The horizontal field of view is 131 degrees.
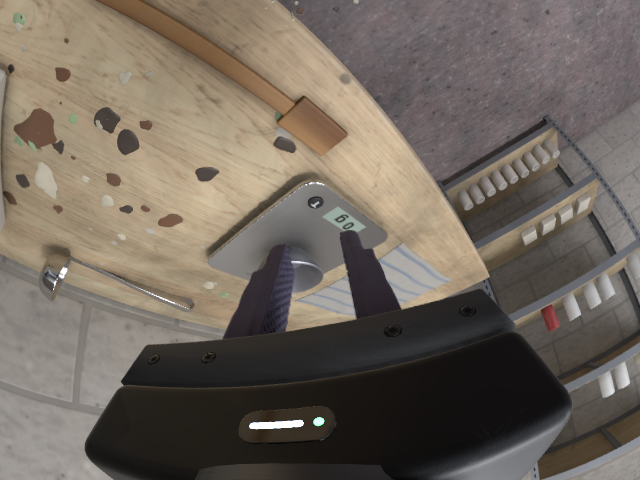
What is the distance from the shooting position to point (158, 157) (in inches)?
9.46

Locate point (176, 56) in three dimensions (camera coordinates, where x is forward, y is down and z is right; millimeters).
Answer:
(165, -143, -112)

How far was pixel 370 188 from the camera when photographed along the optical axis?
32.4 cm

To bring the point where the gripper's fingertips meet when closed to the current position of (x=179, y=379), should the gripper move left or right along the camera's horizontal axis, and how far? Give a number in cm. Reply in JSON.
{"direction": "left", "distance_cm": 3.5}

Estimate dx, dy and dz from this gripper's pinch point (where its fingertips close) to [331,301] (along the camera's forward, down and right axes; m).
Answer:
(0.415, 0.125, 0.027)

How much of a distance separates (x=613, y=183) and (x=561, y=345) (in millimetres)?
1138

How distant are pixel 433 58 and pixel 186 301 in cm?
125.4

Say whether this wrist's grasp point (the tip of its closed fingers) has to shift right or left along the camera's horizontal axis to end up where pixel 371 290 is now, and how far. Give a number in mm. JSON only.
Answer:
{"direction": "right", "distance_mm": 22}

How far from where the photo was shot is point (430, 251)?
0.48 meters

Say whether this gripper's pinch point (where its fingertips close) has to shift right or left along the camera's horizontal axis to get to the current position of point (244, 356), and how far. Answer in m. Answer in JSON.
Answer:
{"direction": "left", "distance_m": 0.018}

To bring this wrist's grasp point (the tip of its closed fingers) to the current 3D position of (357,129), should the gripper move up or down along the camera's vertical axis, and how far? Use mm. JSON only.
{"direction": "up", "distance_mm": 116}

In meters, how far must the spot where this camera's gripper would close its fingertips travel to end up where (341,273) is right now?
0.32

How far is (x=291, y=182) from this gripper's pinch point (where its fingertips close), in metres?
0.14

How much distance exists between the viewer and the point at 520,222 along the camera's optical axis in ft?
3.84

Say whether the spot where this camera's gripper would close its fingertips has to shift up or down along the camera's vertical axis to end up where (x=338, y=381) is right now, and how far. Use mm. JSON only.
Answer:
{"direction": "down", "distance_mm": 20}

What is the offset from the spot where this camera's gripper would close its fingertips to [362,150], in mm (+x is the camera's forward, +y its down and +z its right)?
(90, -102, 46)

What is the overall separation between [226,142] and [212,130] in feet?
0.06

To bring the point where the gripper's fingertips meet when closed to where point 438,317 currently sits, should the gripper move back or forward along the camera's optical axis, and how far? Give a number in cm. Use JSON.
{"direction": "back", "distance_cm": 12.0}

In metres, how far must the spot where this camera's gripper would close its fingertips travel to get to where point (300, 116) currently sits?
0.12

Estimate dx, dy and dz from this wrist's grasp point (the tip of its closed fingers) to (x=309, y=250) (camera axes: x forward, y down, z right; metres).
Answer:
(0.200, 0.005, -0.012)
